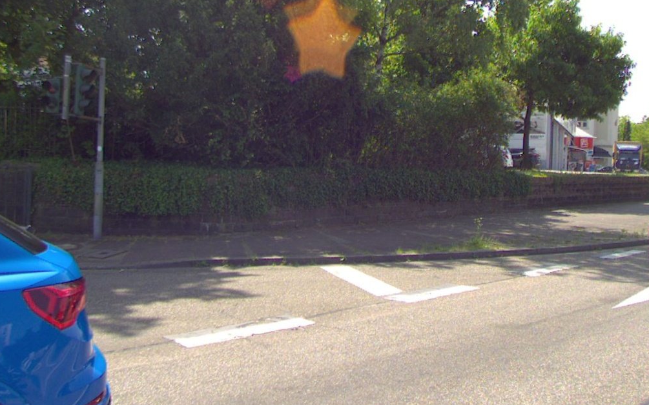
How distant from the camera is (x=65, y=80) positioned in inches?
513

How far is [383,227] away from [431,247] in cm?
344

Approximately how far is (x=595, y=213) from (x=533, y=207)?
213cm

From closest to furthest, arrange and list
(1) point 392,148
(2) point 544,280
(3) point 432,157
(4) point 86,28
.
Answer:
(2) point 544,280 < (4) point 86,28 < (1) point 392,148 < (3) point 432,157

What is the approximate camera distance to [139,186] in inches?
520

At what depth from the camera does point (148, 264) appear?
10.3 metres

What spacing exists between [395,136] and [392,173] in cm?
108

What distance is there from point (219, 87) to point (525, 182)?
11959 mm

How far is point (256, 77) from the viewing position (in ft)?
43.6

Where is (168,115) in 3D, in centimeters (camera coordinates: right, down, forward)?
(-327, -177, 1332)

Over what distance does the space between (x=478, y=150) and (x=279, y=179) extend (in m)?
8.57

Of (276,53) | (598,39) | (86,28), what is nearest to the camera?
(86,28)

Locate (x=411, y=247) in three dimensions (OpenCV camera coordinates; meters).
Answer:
(1.61, 0.80, 11.90)

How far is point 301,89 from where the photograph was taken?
1368 cm

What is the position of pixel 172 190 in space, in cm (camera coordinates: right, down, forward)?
(-315, -24, 1325)

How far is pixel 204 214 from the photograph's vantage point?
44.0 feet

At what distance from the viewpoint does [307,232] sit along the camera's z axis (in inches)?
544

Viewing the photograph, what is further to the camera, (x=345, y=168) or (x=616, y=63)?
(x=616, y=63)

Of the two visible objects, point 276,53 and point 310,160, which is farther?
point 310,160

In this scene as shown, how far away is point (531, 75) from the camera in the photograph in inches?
1027

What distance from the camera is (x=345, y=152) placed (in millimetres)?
15786

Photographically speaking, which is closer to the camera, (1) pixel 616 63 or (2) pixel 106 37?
(2) pixel 106 37

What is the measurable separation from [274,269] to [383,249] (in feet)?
8.04
